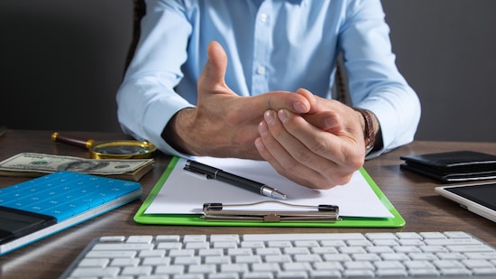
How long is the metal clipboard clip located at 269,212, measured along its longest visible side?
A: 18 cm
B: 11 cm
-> B
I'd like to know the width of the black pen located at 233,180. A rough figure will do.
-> 1 cm
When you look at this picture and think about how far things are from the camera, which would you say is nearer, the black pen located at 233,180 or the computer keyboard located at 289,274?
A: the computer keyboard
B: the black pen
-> A
